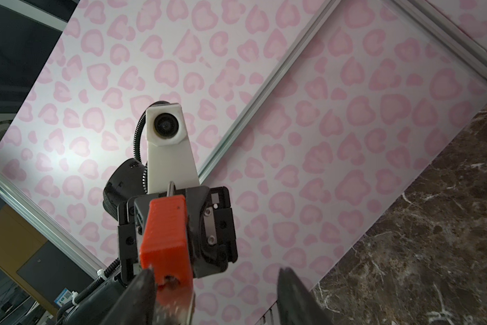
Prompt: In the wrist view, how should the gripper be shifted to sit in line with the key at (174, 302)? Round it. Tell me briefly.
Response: Approximately 0.02 meters left and 0.02 meters down.

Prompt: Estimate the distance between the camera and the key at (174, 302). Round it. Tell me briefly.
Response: The depth is 0.11 meters.

